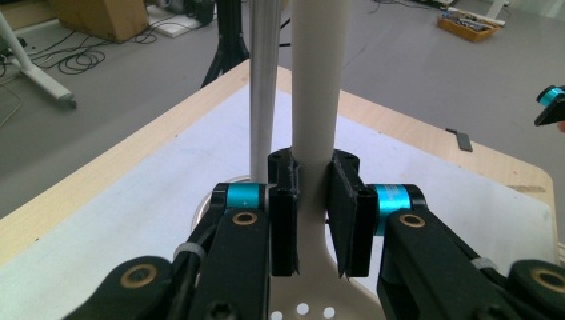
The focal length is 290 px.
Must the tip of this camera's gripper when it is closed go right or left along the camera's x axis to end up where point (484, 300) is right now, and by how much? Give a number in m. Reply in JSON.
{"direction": "right", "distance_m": 0.023}

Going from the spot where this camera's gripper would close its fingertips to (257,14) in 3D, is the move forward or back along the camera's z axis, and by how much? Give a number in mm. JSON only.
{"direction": "forward", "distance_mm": 49}

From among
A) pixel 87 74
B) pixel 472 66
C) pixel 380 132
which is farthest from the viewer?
pixel 472 66

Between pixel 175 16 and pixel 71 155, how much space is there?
1.38m

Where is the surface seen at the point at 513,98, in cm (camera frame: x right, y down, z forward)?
(151.3, -40.7, 187.9)

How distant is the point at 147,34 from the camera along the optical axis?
1.98 meters

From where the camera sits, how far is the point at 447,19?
2.52 metres

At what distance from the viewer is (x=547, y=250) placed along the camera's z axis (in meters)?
0.35

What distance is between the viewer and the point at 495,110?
177.0 centimetres

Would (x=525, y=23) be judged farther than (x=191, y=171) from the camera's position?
Yes

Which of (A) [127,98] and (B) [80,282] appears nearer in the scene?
(B) [80,282]

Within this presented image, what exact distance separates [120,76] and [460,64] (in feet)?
7.54

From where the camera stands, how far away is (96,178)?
377mm

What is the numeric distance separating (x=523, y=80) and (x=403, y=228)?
2.66 m

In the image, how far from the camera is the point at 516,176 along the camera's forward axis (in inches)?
18.02

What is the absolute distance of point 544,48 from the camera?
245.9cm

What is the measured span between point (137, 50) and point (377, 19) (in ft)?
6.61

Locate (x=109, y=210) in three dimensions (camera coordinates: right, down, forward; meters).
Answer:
(-0.203, 0.059, 0.338)

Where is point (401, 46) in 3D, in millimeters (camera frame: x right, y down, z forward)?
(937, -897, 2265)

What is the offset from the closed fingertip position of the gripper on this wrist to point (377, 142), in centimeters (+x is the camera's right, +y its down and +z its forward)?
(14.1, -3.6, 34.5)

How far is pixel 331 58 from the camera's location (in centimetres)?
8.1

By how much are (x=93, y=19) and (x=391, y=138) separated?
206.6 centimetres

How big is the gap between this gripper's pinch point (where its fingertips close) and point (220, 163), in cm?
30.2

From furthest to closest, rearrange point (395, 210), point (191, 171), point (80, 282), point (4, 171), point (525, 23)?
point (525, 23) > point (4, 171) > point (191, 171) > point (80, 282) > point (395, 210)

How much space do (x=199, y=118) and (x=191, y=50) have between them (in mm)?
1611

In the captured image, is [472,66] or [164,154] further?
[472,66]

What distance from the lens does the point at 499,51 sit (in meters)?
2.35
